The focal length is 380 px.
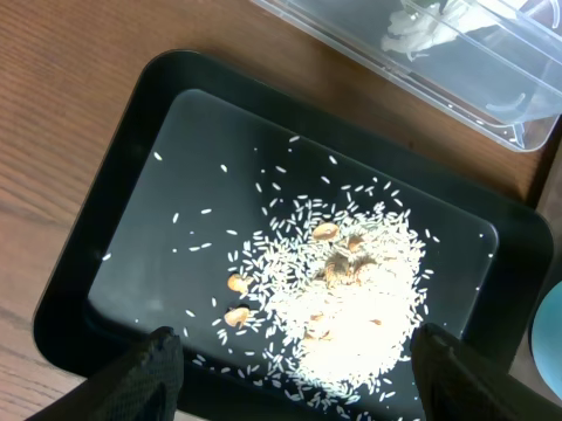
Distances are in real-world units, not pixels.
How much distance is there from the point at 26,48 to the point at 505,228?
334 millimetres

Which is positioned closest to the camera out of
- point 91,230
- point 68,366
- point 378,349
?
point 68,366

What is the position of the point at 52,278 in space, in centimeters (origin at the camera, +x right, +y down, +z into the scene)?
(-12.5, 3.8, 21.1)

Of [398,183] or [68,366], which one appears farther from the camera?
[398,183]

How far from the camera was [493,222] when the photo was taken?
26.3 cm

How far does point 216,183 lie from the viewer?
0.810ft

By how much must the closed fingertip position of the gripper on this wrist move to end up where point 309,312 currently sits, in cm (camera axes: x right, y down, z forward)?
(1.7, 3.4, 15.7)

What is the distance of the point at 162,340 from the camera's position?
0.087 metres

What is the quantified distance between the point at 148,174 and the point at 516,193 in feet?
0.850

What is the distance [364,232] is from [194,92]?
14.3 centimetres

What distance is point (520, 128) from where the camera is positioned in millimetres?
264

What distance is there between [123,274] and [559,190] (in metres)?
0.309

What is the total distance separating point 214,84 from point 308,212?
10.0 centimetres

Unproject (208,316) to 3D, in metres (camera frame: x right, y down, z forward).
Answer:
(-0.047, 0.069, 0.248)

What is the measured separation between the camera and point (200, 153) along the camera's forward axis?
0.806ft

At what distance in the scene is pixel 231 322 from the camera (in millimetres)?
249

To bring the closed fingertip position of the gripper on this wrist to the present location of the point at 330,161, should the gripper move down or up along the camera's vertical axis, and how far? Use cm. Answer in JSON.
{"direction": "up", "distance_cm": 6.6}

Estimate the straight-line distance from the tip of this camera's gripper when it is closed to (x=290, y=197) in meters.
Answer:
0.163

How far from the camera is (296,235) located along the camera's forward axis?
0.828 feet

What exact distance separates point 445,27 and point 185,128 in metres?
0.160

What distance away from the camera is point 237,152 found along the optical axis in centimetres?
24.8

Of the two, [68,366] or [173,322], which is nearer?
[68,366]

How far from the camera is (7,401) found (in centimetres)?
24.0

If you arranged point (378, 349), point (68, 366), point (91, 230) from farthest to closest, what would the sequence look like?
point (378, 349) > point (91, 230) > point (68, 366)

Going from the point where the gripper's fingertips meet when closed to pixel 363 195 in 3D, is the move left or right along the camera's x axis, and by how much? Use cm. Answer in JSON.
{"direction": "right", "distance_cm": 5.4}

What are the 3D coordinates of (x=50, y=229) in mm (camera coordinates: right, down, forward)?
(-144, 12, 241)

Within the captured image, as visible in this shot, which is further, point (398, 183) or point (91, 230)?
point (398, 183)
